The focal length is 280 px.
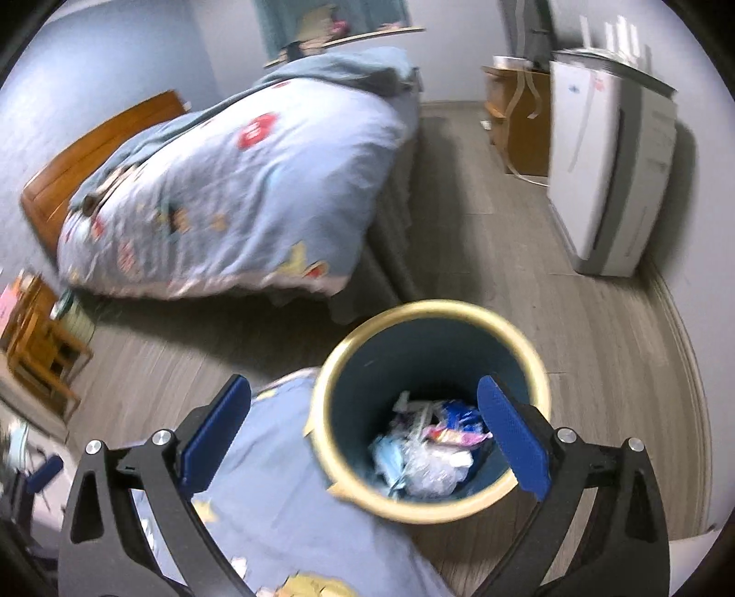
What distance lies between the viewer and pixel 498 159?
1198mm

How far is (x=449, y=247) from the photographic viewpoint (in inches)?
32.48

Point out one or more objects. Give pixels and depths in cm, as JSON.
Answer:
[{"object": "floor", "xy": [597, 368], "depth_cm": 46.1}, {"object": "trash bin", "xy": [528, 349], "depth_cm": 28.1}]

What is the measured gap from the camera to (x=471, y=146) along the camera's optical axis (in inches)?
53.95

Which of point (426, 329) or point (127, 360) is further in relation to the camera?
point (127, 360)

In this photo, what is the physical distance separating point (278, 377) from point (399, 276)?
38.0 centimetres

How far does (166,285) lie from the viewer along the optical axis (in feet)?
2.058

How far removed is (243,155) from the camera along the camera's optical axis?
372mm

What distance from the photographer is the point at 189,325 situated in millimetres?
840

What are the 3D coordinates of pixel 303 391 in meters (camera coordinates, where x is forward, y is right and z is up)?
(0.345, -0.077, -0.117)

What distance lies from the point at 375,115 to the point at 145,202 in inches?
23.59

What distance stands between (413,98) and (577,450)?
0.926 metres

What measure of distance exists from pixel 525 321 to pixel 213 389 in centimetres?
81.3

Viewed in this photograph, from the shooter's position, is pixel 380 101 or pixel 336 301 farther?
pixel 336 301

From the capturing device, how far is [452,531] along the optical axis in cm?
35.2

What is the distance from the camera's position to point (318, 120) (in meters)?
0.323

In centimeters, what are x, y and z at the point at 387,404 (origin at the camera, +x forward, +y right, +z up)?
(46.5, 4.2, -18.0)

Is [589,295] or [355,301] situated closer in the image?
[355,301]
